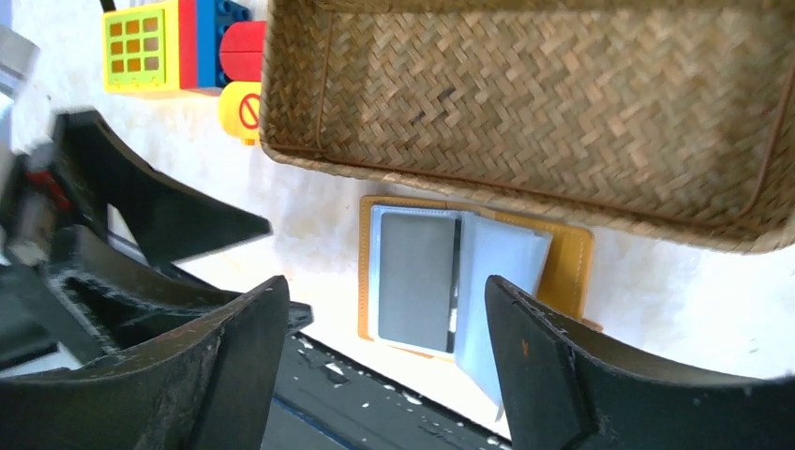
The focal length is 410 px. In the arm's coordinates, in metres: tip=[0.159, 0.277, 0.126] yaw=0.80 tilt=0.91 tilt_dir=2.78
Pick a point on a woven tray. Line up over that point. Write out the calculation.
Woven tray: at (586, 114)
Where the gripper would land: (466, 254)
Offset right in the picture ≈ 0.061 m
Offset up in the picture ≈ 0.076 m
Picture right, in the arm's axes = (cos(yaw), sin(yaw)) = (cos(0.80), sin(0.80)) = (0.697, 0.717)
Picture up, in the arm's axes = (-sin(yaw), cos(yaw)) = (-0.717, 0.697)
Move = offset right * picture right + offset up * picture up = 0.061 * (0.697, 0.717) + 0.076 * (-0.717, 0.697) = (-0.012, 0.097) m
Goal = tip + move = (0.159, 0.277) + (-0.012, 0.097) = (0.147, 0.374) m
Distance to move = sqrt((-0.012)^2 + 0.097^2) = 0.098 m
Lined up before the move (within 0.02 m)? 0.098 >= 0.02, so no
